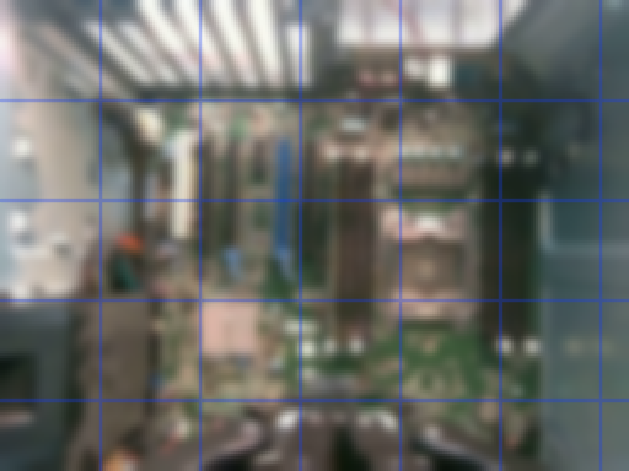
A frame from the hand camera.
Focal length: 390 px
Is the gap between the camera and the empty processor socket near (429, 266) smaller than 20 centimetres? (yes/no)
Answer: No.
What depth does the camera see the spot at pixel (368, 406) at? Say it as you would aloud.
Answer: Thirty-one centimetres.
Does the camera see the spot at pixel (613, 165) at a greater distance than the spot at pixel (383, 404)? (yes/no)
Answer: No.
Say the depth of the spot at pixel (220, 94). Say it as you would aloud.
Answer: Thirty-two centimetres.
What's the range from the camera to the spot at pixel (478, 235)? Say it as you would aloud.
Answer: Thirty-two centimetres.
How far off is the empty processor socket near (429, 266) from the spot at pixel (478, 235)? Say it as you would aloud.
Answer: Five centimetres.
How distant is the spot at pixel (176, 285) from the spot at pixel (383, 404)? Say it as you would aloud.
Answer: Nineteen centimetres.
